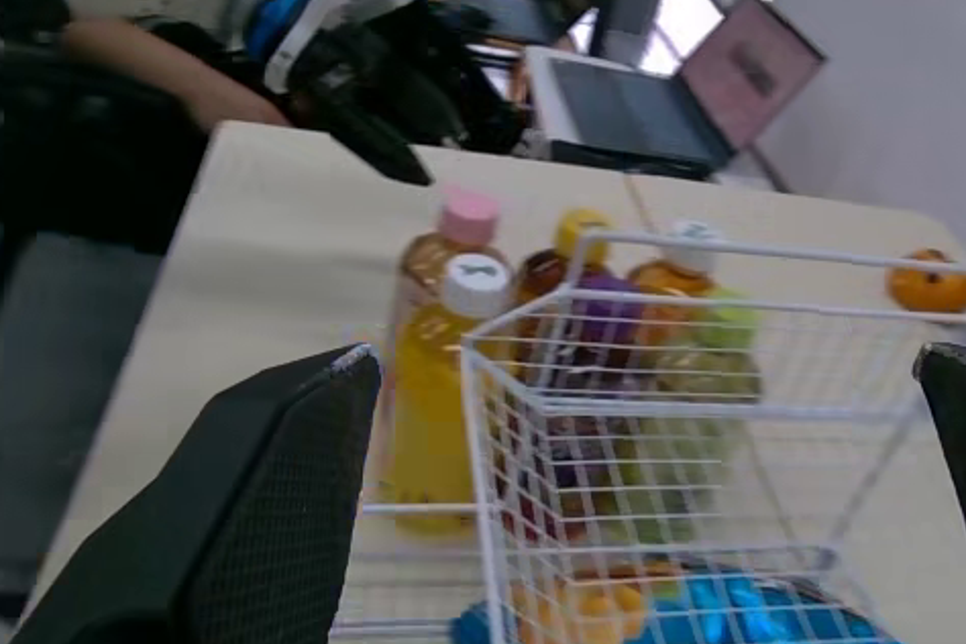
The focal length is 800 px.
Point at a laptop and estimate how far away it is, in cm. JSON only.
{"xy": [702, 113], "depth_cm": 122.9}
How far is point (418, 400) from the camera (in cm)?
38.6
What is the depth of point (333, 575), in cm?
8.3
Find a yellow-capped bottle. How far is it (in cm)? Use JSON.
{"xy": [412, 473], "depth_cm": 41.4}
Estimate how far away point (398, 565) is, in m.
0.413
